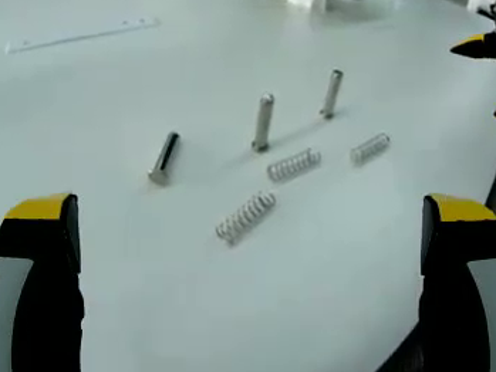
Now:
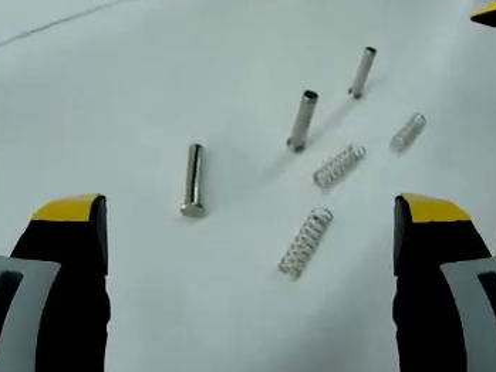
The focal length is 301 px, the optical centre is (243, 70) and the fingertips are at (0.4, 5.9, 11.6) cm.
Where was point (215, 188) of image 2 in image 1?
[181, 167]
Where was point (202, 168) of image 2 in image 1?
[174, 152]
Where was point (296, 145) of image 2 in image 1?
[259, 146]
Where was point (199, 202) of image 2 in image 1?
[166, 173]
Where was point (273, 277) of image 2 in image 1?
[211, 241]
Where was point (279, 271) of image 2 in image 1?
[216, 236]
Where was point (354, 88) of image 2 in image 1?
[326, 110]
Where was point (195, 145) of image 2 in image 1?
[173, 134]
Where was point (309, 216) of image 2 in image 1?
[253, 196]
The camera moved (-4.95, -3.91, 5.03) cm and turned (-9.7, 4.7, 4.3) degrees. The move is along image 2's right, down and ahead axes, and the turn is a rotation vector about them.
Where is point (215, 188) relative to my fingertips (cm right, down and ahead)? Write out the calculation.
Match in image 1: (181, 167)
Lens distortion: small
Corrected for the turn = (181, 167) rotated by (9.7, -4.7, -4.3) degrees = (163, 120)
Parallax in y = 120 - 188 = -68 px
Pixels from centre = 120 - 70 = 50 px
Depth = (focal length * move down - pixels from centre * move ahead) / parallax = (301 * (-3.91) - 50 * 5.03) / (-68) = (-1176.91 - 251.5) / (-68) = -1428.41 / (-68) = 21.0 cm
Right of the camera: about -2.1 cm
Down from the camera: about 8.7 cm
From the fingertips = (right, down, depth) - fingertips = (-2.1, 8.7, 21.0) - (0.4, 5.9, 11.6) = (-2.5, 2.8, 9.4) cm
Between the fingers? no
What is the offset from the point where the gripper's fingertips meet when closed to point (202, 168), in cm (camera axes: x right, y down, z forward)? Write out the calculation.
Match in image 1: (174, 152)
Lens distortion: small
Corrected for the turn = (174, 152) rotated by (9.7, -4.7, -4.3) degrees = (155, 106)
Parallax in y = 106 - 168 = -62 px
Pixels from centre = 106 - 70 = 36 px
Depth = (focal length * move down - pixels from centre * move ahead) / parallax = (301 * (-3.91) - 36 * 5.03) / (-62) = (-1176.91 - 181.08) / (-62) = -1357.99 / (-62) = 21.9 cm
Right of the camera: about -3.2 cm
Down from the camera: about 7.5 cm
From the fingertips = (right, down, depth) - fingertips = (-3.2, 7.5, 21.9) - (0.4, 5.9, 11.6) = (-3.6, 1.6, 10.3) cm
Between the fingers? no
